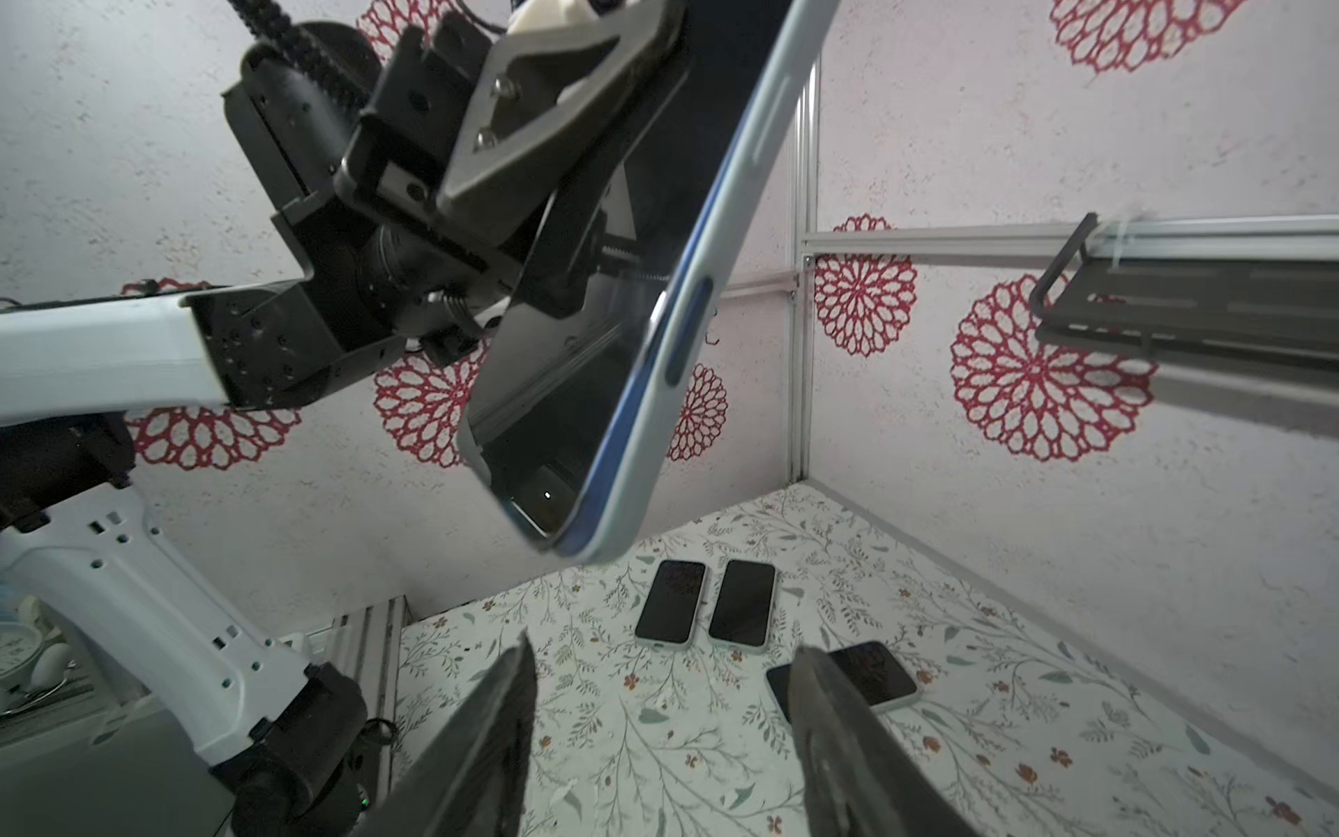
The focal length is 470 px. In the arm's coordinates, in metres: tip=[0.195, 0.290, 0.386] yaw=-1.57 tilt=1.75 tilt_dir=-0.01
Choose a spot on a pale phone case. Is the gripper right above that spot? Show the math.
Pale phone case: at (724, 253)
Spot straight below the gripper: below the picture
Gap right in the picture ≈ 0.020 m
Gap up in the picture ≈ 0.022 m
Picture right, in the arm's axes = (cos(yaw), sin(yaw)) = (cos(-1.57), sin(-1.57)) = (0.001, -1.000)
Picture up, in the arm's axes = (-sin(yaw), cos(yaw)) = (1.000, 0.001)
Move = gap right · picture right + gap up · picture up = 0.020 · (0.001, -1.000) + 0.022 · (1.000, 0.001) = (0.022, -0.020) m
Goal = tip + move = (0.195, 0.290) + (0.022, -0.020) = (0.217, 0.270) m
Length of the move = √(0.022² + (-0.020)²) = 0.030 m
Lined up (within 0.02 m)? 0.030 ≥ 0.02, so no
